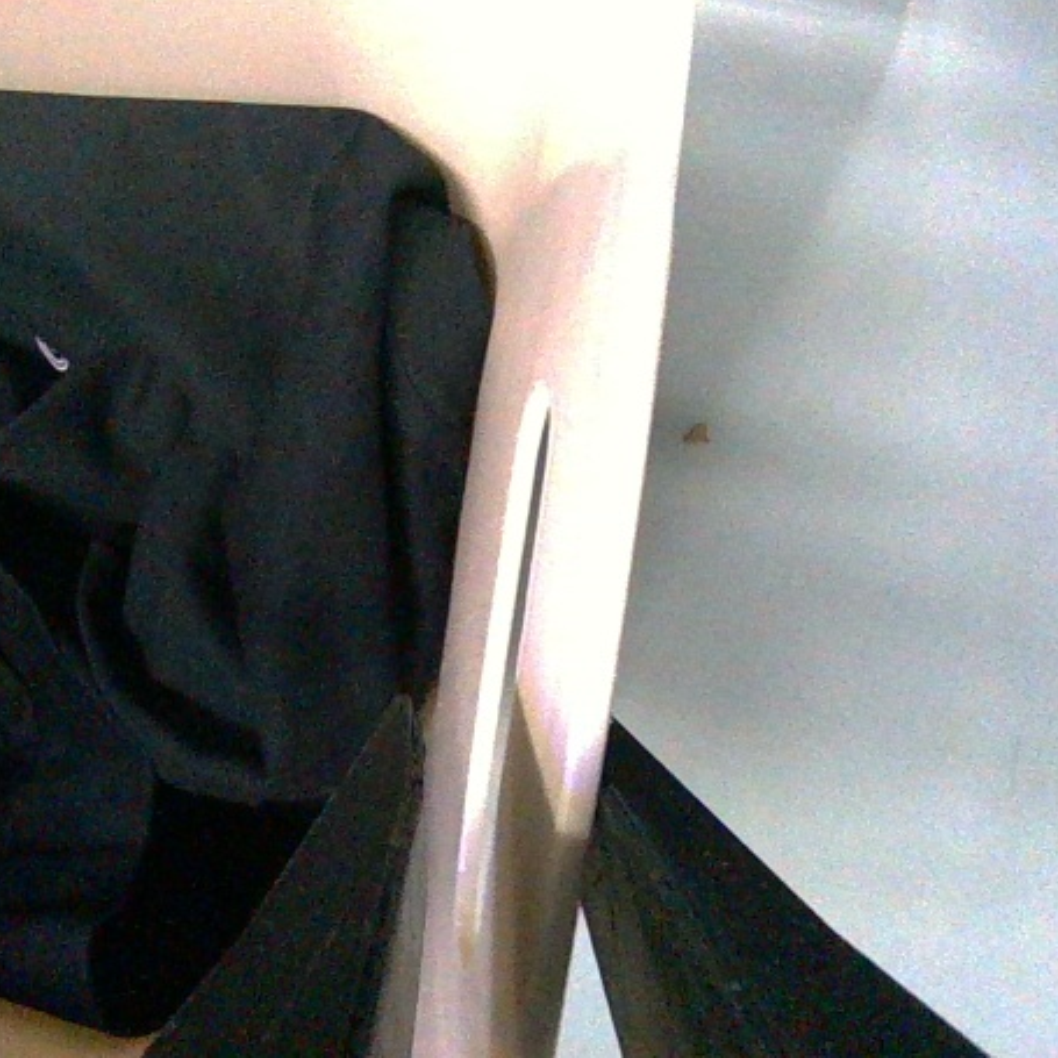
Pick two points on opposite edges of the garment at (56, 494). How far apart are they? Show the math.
Physical span ≈ 22.5 cm
Endpoints: (32, 1003), (76, 97)
Apparent span = √((76 − 32)² + (1003 − 97)²) = 907 px
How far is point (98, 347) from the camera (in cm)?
25.6
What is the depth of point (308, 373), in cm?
20.0
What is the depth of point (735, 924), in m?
0.067
